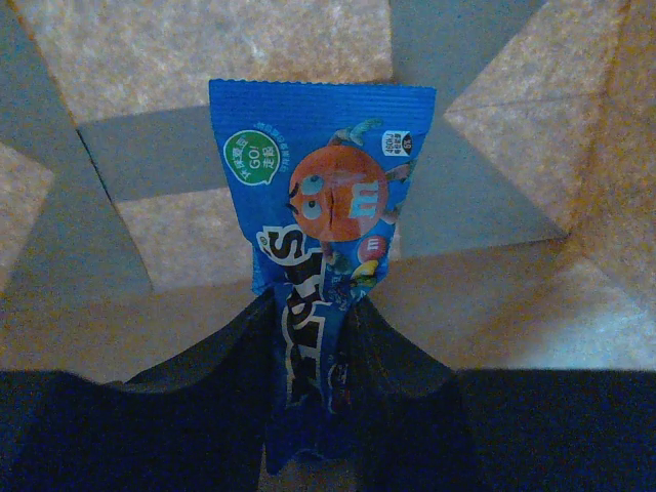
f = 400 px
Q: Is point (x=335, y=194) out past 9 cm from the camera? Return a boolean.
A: True
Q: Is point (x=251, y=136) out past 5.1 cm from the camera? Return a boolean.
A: True
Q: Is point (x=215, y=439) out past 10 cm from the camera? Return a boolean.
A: False
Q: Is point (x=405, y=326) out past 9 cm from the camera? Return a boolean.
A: True
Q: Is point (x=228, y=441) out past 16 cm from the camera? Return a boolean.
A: False
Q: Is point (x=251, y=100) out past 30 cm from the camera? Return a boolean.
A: False
